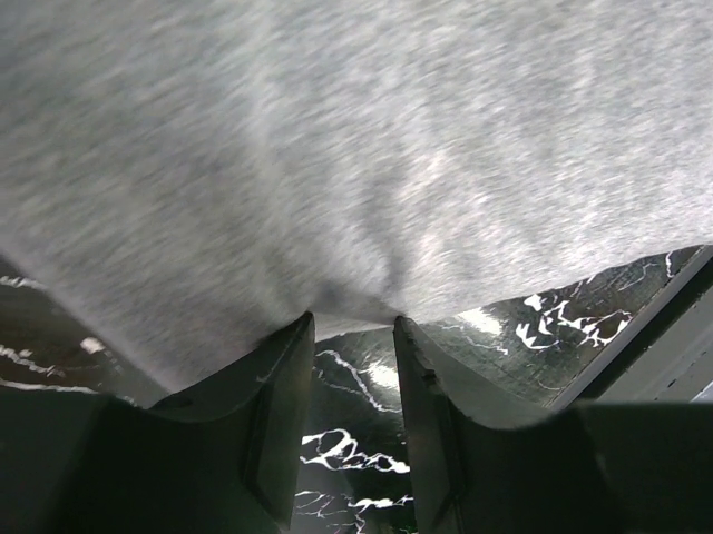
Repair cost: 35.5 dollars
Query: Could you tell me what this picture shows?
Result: A close-up of grey fabric lying over a dark, white-veined marble-look surface, with two black gripper fingers at its edge.
Query: Please report the distance between the lens and the surface at column 113, row 409.
Result: 1.4 inches
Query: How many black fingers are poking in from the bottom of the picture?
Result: There are two black fingers.
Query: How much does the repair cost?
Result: 35.5 dollars
Query: Which sits further from the lens, the surface at column 474, row 396 or the grey cloth at column 368, row 145?
Result: the grey cloth at column 368, row 145
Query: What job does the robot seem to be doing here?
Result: It seems to be pinching or handling the edge of a grey cloth.
